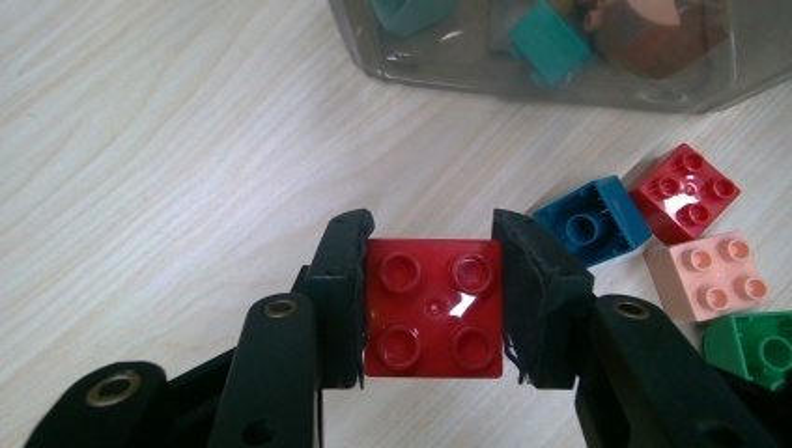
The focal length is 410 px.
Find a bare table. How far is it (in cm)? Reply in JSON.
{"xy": [170, 140], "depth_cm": 20.7}
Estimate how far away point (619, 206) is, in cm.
16.7
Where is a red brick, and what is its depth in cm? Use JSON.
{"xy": [430, 308], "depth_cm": 9.4}
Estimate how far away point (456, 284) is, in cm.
9.3
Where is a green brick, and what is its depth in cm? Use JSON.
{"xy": [757, 348], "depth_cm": 15.8}
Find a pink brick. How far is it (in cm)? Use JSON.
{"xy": [707, 275], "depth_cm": 16.7}
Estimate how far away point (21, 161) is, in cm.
20.7
